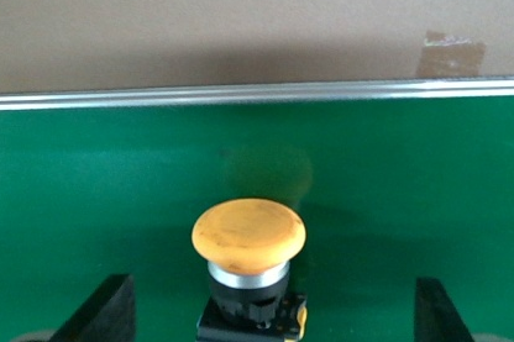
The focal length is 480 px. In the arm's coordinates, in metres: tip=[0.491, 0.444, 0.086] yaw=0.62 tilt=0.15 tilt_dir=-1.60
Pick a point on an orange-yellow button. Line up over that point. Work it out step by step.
Orange-yellow button: pixel (250, 237)
Spot straight below the gripper: (280, 284)
Error right in the image ≈ -0.010 m
Error up in the image ≈ 0.018 m
Image right, in the arm's axes = (cos(yaw), sin(yaw)) = (cos(0.62), sin(0.62)) = (0.814, 0.581)
Image up, in the arm's axes = (-sin(yaw), cos(yaw)) = (-0.581, 0.814)
Move = error right × image right + error up × image up = -0.010 × (0.814, 0.581) + 0.018 × (-0.581, 0.814) = (-0.019, 0.009) m
Target = tip + move = (0.491, 0.444) + (-0.019, 0.009) = (0.472, 0.453) m
Length of the move = √((-0.019)² + 0.009²) = 0.021 m
Already lined up (within 0.02 m)? 0.021 ≥ 0.02, so no
